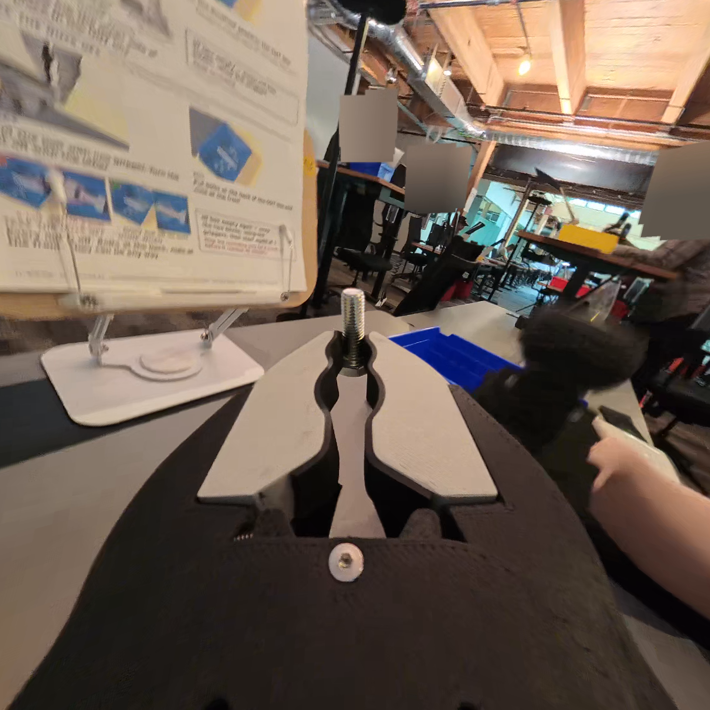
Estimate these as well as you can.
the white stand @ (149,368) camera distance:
382mm
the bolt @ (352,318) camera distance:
120mm
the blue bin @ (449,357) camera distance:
597mm
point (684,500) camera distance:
272mm
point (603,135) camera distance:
4458mm
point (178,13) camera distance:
260mm
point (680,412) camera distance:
1778mm
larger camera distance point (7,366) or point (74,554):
Point (7,366)
